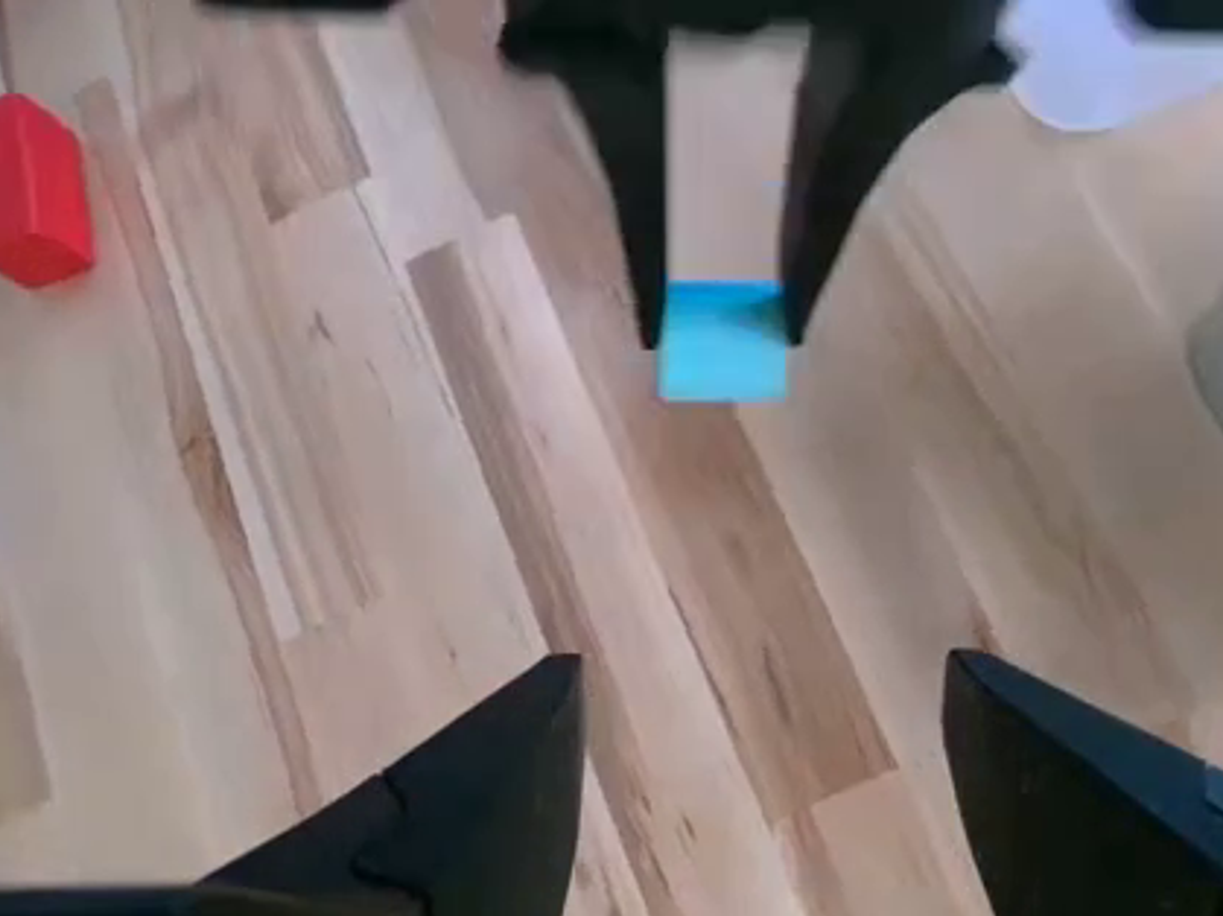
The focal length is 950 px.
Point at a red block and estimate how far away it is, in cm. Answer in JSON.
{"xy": [16, 147], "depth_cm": 34.6}
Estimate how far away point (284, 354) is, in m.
0.349
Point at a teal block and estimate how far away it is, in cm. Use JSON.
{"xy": [722, 354], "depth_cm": 22.0}
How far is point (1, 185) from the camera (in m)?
0.343
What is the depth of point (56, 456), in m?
0.354
